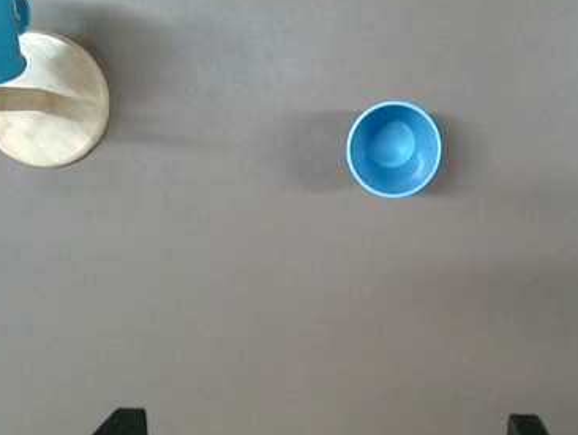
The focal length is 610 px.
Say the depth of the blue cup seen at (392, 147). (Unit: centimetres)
I'd say 60.0 centimetres.
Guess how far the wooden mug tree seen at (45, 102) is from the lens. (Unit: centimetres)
Roughly 62.2 centimetres.
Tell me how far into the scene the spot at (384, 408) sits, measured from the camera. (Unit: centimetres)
The spot at (384, 408) sits about 65.3 centimetres away.
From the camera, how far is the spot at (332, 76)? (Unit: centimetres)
59.7 centimetres.
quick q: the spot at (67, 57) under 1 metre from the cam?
yes
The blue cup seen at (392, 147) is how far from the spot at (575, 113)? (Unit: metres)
Around 0.184 metres.
